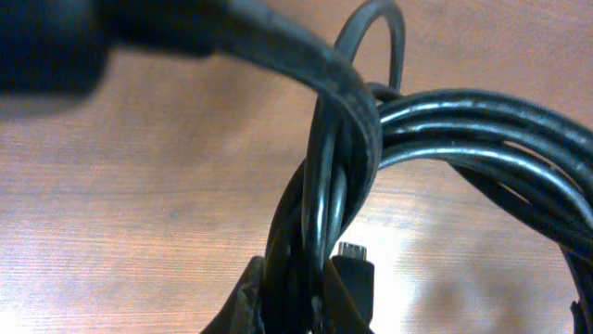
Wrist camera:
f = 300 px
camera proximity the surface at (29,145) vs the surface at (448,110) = surface at (448,110)
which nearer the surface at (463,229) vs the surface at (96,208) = surface at (96,208)
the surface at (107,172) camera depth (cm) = 17.0
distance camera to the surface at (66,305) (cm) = 17.1
